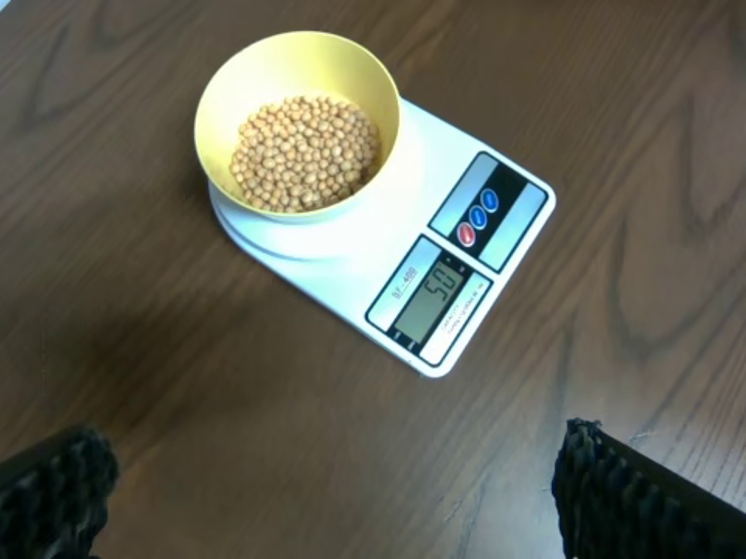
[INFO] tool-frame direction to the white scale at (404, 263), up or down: down
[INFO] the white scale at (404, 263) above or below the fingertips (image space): above
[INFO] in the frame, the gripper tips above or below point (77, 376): below
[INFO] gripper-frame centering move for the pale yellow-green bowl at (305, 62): 2.1 cm left / 5.6 cm up
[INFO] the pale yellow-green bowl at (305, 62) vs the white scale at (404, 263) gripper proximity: the white scale
